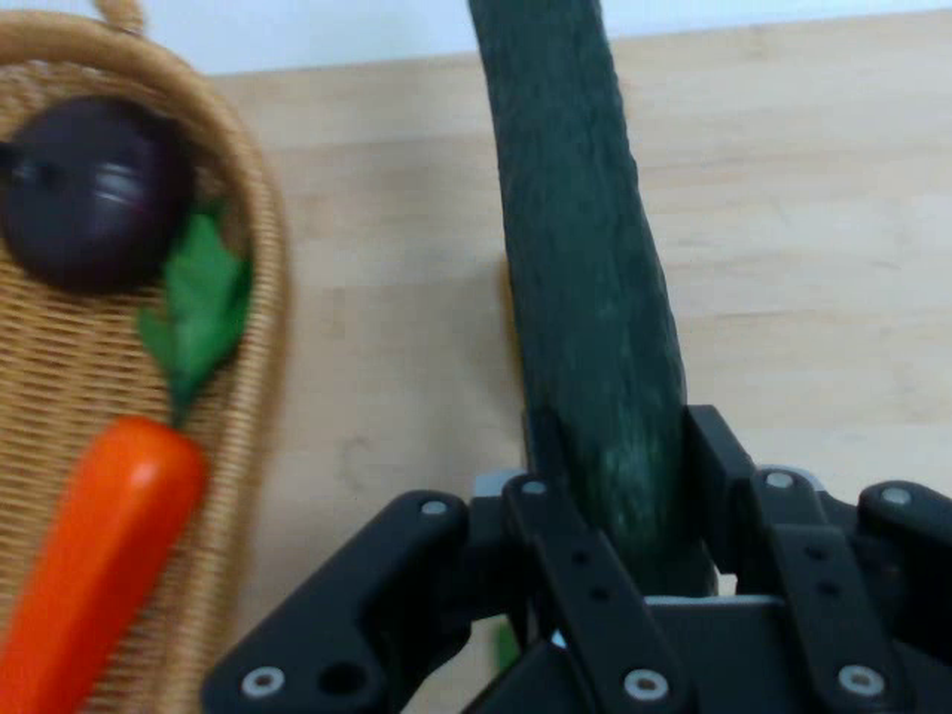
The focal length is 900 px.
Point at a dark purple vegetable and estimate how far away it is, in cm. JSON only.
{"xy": [94, 189], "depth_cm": 34.4}
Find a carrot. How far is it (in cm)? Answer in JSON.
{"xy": [91, 549], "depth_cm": 31.3}
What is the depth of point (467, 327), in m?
0.376
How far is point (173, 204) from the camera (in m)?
0.354
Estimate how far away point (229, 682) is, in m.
0.104
